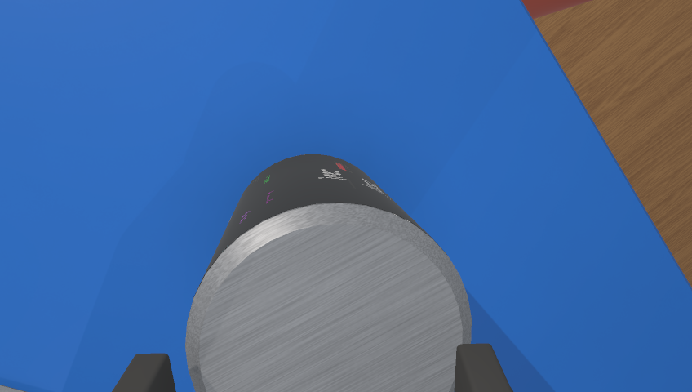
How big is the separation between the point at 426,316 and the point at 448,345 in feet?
0.04

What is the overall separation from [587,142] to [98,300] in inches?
9.74

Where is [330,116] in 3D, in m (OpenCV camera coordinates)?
(-0.007, -0.036, 0.213)

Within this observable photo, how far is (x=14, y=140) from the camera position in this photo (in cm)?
19.9

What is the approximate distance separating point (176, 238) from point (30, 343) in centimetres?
8.4

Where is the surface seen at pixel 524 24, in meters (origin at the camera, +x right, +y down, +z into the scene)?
(0.082, -0.079, 0.215)

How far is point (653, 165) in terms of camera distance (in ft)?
3.35

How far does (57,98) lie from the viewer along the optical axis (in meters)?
0.20

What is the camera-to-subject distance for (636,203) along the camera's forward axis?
9.51 inches

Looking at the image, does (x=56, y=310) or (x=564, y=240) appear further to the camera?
(x=564, y=240)

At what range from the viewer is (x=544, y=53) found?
0.22 m

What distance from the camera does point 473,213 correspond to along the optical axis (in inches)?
9.11

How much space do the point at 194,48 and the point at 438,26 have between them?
0.11m

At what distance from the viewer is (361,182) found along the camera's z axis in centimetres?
15.4

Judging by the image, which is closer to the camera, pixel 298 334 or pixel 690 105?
pixel 298 334

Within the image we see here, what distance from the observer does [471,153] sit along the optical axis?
0.23m

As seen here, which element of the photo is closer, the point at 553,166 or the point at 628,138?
the point at 553,166

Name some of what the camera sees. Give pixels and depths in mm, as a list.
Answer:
- can [325, 291]: 113 mm
